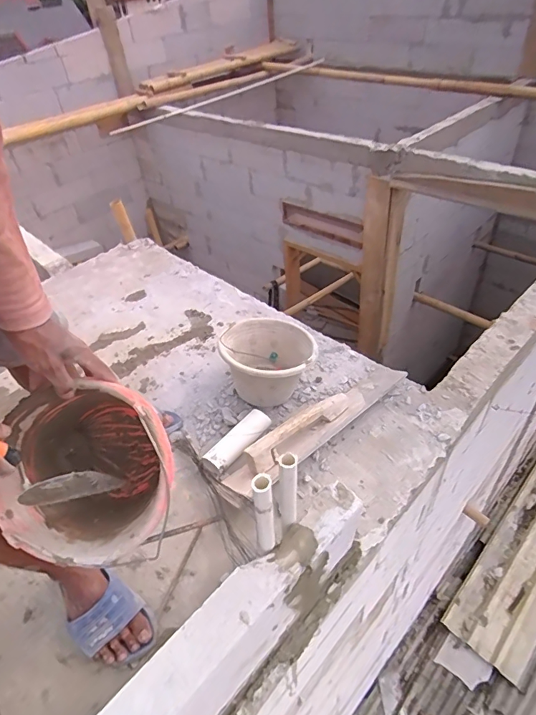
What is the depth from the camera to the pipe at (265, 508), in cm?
63.6
